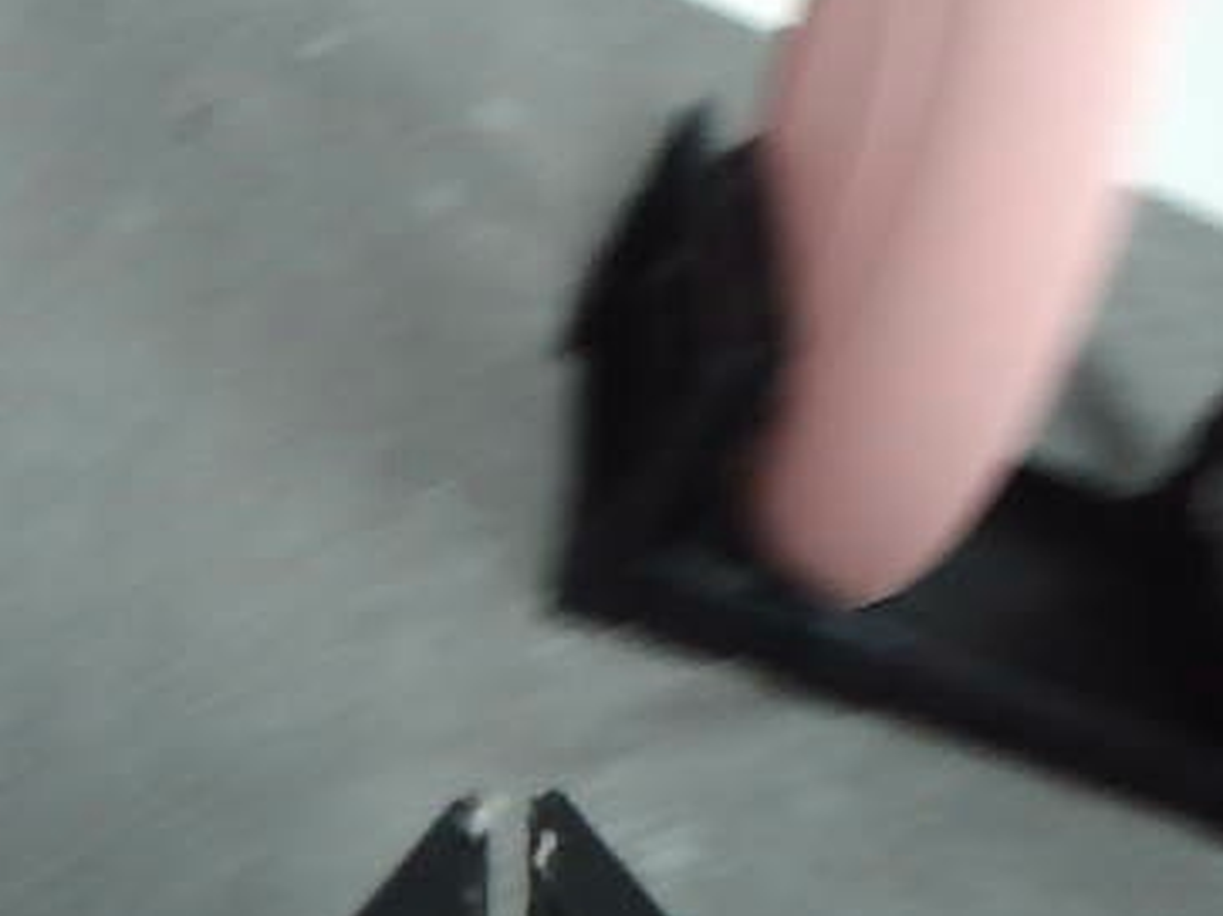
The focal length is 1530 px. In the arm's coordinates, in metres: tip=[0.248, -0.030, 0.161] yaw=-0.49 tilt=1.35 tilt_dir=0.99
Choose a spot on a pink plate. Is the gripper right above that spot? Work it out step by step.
Pink plate: pixel (951, 96)
Spot straight below the gripper: below the picture
Gap right in the picture ≈ 0.070 m
Gap up in the picture ≈ 0.172 m
Picture right, in the arm's axes = (cos(yaw), sin(yaw)) = (cos(-0.49), sin(-0.49)) = (0.882, -0.471)
Picture up, in the arm's axes = (-sin(yaw), cos(yaw)) = (0.471, 0.882)
Move = gap right * picture right + gap up * picture up = 0.070 * (0.882, -0.471) + 0.172 * (0.471, 0.882) = (0.143, 0.119) m
Goal = tip + move = (0.248, -0.030) + (0.143, 0.119) = (0.391, 0.089) m
Distance to move = sqrt(0.143^2 + 0.119^2) = 0.186 m
Lined up (within 0.02 m)? 0.186 >= 0.02, so no
